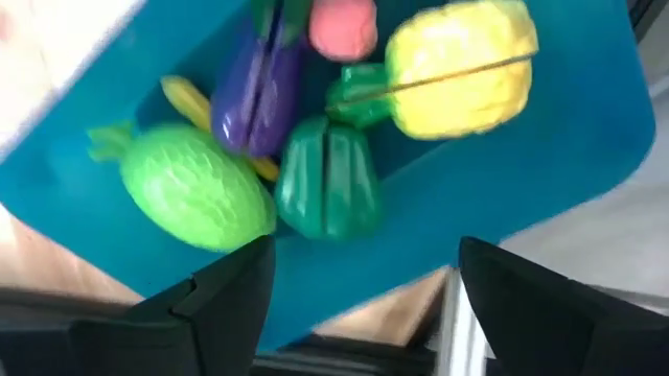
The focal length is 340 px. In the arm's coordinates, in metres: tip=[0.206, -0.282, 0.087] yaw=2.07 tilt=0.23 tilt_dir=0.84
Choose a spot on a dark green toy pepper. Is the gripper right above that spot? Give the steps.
Dark green toy pepper: at (326, 191)
Going straight down, the gripper lands at: (352, 179)
Offset right in the image ≈ -0.012 m
Offset up in the image ≈ -0.005 m
Image right, in the arm's axes = (cos(yaw), sin(yaw)) = (cos(2.07), sin(2.07)) = (-0.479, 0.878)
Image up, in the arm's axes = (-sin(yaw), cos(yaw)) = (-0.878, -0.479)
Move = offset right × image right + offset up × image up = -0.012 × (-0.479, 0.878) + (-0.005) × (-0.878, -0.479) = (0.010, -0.008) m
Target = tip + move = (0.206, -0.282) + (0.010, -0.008) = (0.216, -0.290) m
Length of the move = √(0.010² + (-0.008)²) = 0.013 m
Lined up (within 0.02 m)? 0.013 < 0.02, so yes
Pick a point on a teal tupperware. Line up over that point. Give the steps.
Teal tupperware: at (444, 177)
Going straight down, the gripper lands at: (352, 179)
Offset right in the image ≈ 0.052 m
Offset up in the image ≈ -0.015 m
Image right, in the arm's axes = (cos(yaw), sin(yaw)) = (cos(2.07), sin(2.07)) = (-0.479, 0.878)
Image up, in the arm's axes = (-sin(yaw), cos(yaw)) = (-0.878, -0.479)
Move = offset right × image right + offset up × image up = 0.052 × (-0.479, 0.878) + (-0.015) × (-0.878, -0.479) = (-0.012, 0.053) m
Target = tip + move = (0.206, -0.282) + (-0.012, 0.053) = (0.194, -0.229) m
Length of the move = √((-0.012)² + 0.053²) = 0.054 m
Lined up before the move (within 0.02 m)? 0.054 ≥ 0.02, so no
